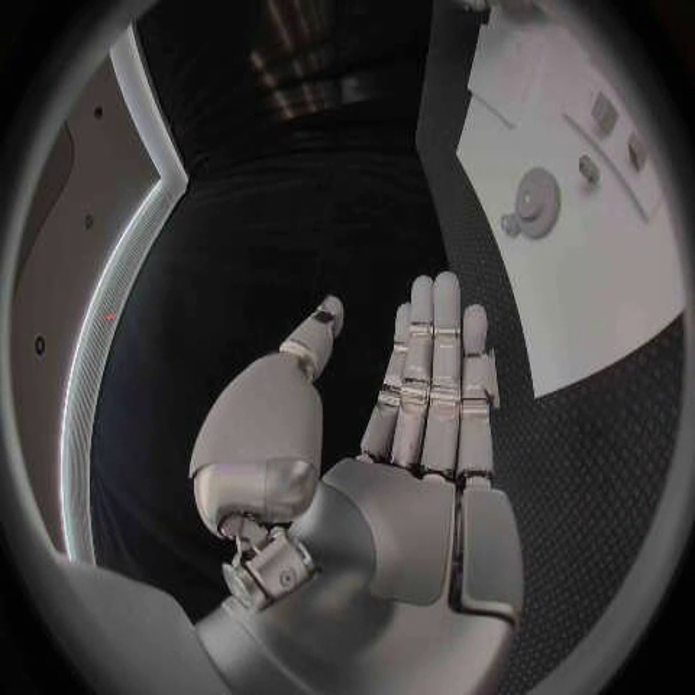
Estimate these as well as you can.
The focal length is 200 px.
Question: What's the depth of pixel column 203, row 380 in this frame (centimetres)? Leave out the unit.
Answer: 68.5

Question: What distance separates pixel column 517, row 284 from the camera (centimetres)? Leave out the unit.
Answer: 17.3

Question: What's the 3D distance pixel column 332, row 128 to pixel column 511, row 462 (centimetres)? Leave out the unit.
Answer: 176.6

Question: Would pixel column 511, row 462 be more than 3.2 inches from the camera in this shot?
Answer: yep

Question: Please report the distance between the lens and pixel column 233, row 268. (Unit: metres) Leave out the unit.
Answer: 0.853

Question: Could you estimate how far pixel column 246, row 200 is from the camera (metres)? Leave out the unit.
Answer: 1.024

